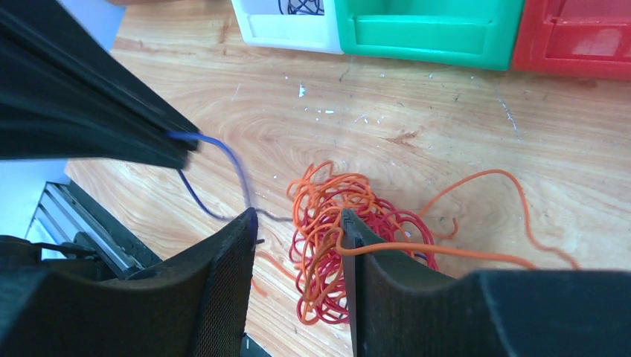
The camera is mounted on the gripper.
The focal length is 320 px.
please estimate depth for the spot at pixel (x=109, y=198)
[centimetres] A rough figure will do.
47
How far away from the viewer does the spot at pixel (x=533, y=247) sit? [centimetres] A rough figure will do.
19
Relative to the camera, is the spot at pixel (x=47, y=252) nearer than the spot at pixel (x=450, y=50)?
No
